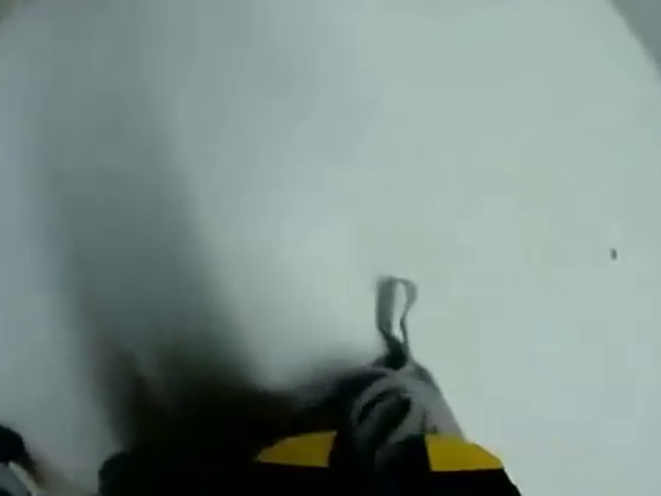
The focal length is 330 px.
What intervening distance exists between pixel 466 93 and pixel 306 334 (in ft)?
0.632

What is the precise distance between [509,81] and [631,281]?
0.728ft

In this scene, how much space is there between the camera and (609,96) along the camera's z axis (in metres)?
0.269

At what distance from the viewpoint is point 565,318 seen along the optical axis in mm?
194

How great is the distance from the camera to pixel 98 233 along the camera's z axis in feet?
0.471

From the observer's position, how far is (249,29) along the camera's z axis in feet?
0.591

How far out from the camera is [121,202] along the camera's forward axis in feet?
0.489

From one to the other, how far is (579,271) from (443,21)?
9.09 inches

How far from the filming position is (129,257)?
5.74 inches

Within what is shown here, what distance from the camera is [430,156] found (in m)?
0.189

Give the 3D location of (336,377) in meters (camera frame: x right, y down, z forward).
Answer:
(0.002, 0.064, 0.157)

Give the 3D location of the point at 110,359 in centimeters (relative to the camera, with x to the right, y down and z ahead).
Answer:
(-11.3, 5.1, 13.4)

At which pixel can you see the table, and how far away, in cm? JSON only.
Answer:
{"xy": [318, 126], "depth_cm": 17.7}

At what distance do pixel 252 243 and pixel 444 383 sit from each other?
128mm

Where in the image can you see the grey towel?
(389, 402)

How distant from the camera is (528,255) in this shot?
0.635 feet

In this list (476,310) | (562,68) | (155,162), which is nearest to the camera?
(155,162)

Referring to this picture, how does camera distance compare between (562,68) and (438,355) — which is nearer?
(438,355)
